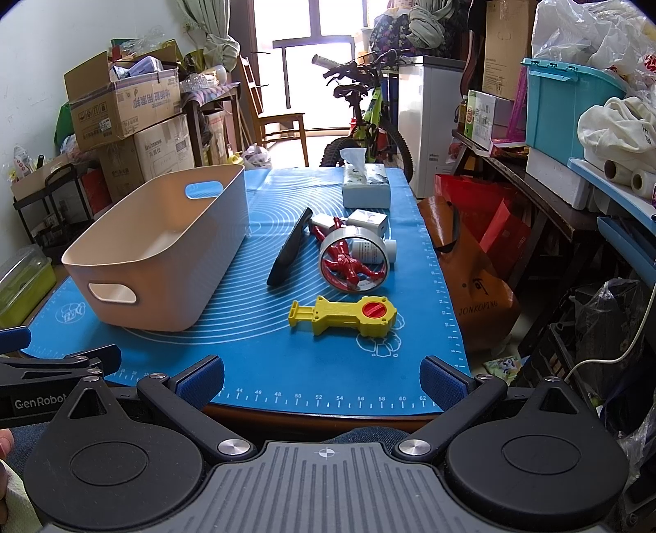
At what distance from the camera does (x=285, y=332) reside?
34.6 cm

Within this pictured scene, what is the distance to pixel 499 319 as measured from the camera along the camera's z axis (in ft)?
2.458

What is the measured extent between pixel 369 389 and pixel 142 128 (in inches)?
48.80

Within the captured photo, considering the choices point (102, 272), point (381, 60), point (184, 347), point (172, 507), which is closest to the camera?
point (172, 507)

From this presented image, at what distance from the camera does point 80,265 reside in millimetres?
268

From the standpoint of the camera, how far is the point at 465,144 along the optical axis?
111.5cm

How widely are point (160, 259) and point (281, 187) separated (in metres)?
0.472

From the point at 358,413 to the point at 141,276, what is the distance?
0.253 metres

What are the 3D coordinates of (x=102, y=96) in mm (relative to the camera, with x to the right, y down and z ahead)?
(-812, -691, 712)

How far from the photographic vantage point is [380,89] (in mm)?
1305

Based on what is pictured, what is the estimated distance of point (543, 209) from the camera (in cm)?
62.0

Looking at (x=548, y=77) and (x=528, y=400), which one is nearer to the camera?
(x=528, y=400)

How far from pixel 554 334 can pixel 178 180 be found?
0.819 metres

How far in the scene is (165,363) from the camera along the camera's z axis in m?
0.312

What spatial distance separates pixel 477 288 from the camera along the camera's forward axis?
758mm

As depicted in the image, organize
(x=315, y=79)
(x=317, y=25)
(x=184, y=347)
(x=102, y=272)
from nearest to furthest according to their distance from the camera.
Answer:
1. (x=102, y=272)
2. (x=184, y=347)
3. (x=317, y=25)
4. (x=315, y=79)

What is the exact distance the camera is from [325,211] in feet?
1.906

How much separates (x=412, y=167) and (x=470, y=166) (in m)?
0.387

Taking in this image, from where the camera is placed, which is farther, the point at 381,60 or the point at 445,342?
the point at 381,60

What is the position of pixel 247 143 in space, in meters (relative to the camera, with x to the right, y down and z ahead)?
(-0.611, -1.097, 2.083)

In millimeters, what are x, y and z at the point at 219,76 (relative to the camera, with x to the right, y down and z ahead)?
(-678, -1324, 1500)

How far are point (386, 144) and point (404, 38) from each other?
90.2 cm

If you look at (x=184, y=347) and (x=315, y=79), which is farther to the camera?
(x=315, y=79)
